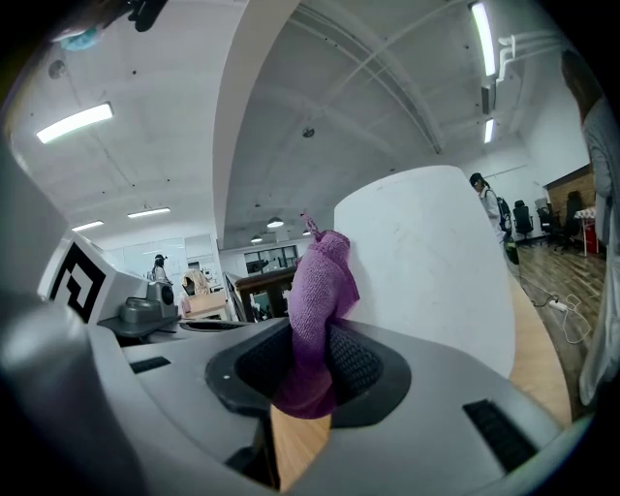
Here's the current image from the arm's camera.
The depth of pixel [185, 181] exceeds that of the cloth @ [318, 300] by 3.17 metres.
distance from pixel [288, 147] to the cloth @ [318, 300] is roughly 3.91 metres
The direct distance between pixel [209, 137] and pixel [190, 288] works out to 3.08 metres.
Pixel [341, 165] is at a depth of 4.32 metres.
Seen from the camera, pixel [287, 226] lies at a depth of 7.41 metres.
